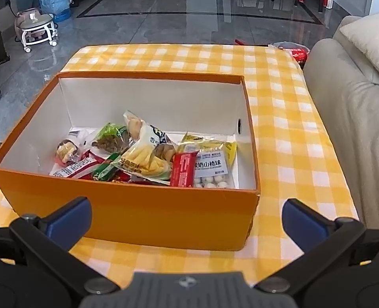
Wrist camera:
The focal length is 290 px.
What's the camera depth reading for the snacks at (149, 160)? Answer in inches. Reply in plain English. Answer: 14 inches, roughly.
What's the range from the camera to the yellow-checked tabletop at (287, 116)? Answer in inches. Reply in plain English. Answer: Its depth is about 20 inches.
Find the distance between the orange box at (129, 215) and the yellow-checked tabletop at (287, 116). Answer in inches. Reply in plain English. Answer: Close to 14 inches.
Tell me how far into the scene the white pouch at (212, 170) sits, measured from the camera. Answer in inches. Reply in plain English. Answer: Estimated at 15 inches.
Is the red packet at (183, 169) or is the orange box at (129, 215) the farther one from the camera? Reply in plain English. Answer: The red packet.
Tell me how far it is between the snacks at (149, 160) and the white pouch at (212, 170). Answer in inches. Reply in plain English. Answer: About 3 inches.
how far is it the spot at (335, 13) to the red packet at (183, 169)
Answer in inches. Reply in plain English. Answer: approx 107 inches
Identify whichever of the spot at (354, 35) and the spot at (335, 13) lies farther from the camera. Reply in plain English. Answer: The more distant is the spot at (335, 13).
